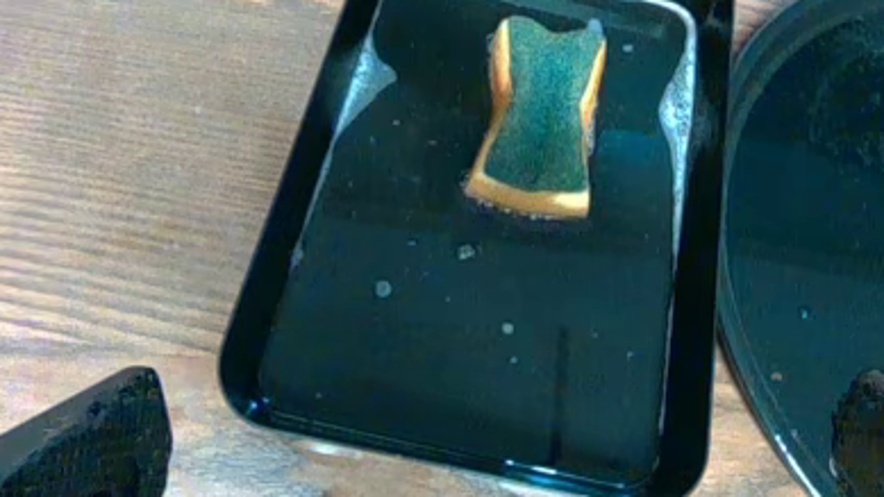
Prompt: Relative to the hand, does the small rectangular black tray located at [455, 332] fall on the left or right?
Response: Left

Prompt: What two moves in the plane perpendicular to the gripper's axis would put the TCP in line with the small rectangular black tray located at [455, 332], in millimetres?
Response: Left 20 mm, then down 139 mm

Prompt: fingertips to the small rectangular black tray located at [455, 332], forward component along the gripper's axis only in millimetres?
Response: 181 mm

